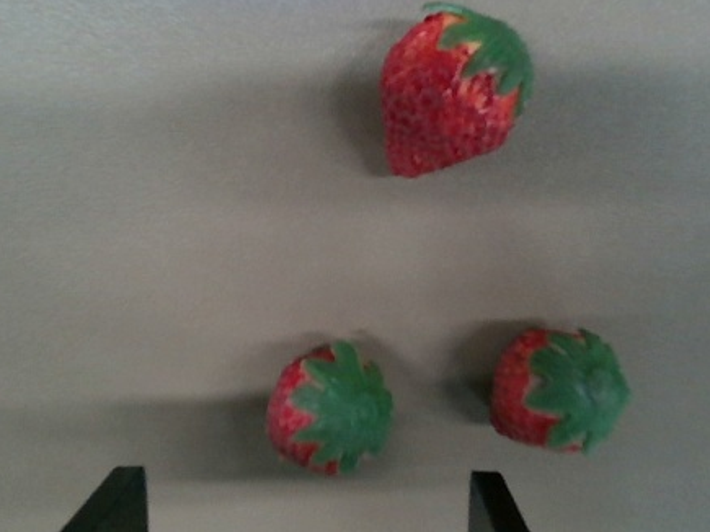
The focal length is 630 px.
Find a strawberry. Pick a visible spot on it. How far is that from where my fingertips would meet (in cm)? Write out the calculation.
Where the fingertips would meet: pixel (313, 490), depth ≈ 16.4 cm
Strawberry: pixel (457, 74), depth ≈ 12.2 cm
Ahead = object depth - fingertip depth = 12.2 - 16.4 = -4.2 cm
Right of the fingertips ≈ 3.1 cm
Down from the fingertips ≈ -9.6 cm
Total distance = √(ahead² + right² + down²) = √((-4.2)² + 3.1² + (-9.6)²) = 10.9 cm
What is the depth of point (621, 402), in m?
0.150
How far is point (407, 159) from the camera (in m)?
0.137
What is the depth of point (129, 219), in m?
0.159
